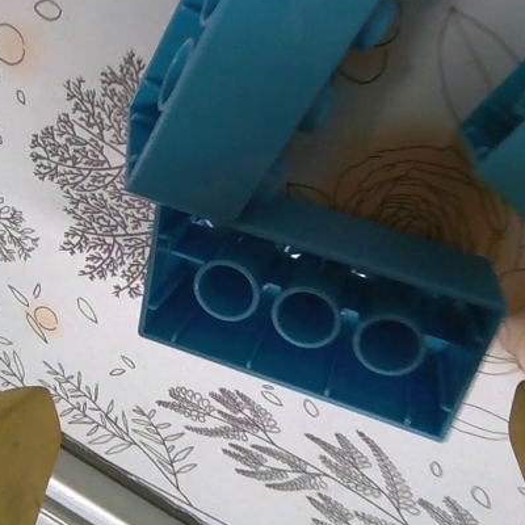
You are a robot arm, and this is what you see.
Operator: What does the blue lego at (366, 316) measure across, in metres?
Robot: Something like 0.035m.
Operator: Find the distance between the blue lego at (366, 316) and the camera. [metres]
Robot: The camera is 0.093m from the blue lego at (366, 316).
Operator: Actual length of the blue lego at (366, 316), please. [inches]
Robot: 2.4in or so.
